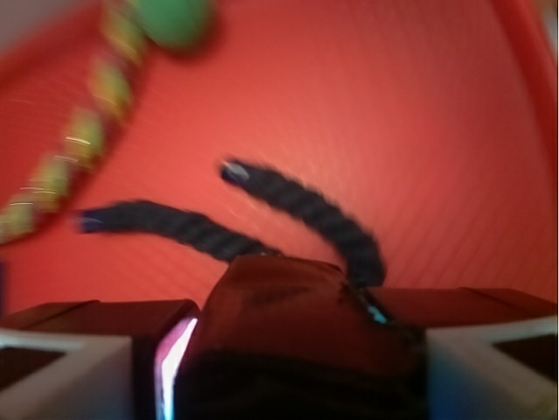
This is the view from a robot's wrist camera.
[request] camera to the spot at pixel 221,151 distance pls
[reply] ~14.9 cm
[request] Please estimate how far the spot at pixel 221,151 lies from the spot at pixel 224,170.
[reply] ~1.0 cm
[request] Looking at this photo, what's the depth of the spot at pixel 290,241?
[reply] ~14.5 cm
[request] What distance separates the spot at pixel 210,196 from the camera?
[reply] ~14.9 cm
